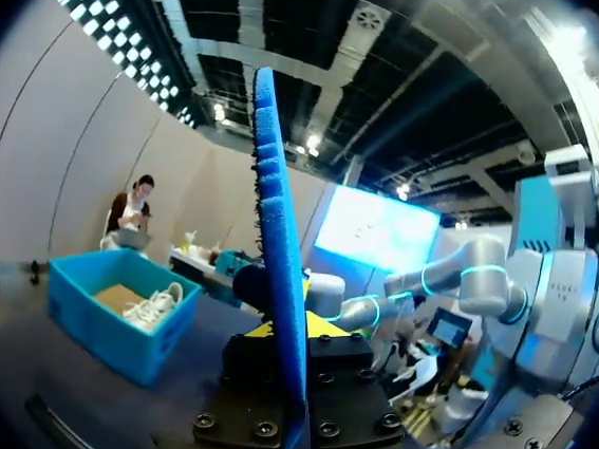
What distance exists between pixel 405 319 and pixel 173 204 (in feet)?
9.039

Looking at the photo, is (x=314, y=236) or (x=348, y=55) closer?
(x=314, y=236)

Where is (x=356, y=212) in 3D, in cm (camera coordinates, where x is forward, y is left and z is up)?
(202.9, -52.9, 10.8)

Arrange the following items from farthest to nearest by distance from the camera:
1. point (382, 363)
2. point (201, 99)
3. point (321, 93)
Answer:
point (201, 99)
point (321, 93)
point (382, 363)

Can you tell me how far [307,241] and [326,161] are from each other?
486.0 centimetres

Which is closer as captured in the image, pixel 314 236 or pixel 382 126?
pixel 314 236

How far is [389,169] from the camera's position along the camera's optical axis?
252.50 inches

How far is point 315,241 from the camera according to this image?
2.148m

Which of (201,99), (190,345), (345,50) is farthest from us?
(201,99)

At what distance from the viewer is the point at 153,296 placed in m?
0.467

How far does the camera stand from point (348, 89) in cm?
436.8

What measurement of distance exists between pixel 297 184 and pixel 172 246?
4.708 ft

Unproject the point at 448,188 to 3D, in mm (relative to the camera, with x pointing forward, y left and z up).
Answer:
(5922, -4739, 1161)

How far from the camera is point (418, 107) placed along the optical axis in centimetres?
399.5

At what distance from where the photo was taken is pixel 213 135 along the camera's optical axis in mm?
6436

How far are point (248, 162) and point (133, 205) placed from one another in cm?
139.4

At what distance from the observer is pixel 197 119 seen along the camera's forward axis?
6.229 metres

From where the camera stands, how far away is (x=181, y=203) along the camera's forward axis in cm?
248.0

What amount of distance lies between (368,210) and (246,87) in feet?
17.273

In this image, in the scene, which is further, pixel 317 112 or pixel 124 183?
pixel 317 112

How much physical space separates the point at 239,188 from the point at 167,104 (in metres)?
4.946

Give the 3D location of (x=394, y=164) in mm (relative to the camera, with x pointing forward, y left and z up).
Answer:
(6172, -2872, 1830)

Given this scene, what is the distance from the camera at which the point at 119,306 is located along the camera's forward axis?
1.512ft
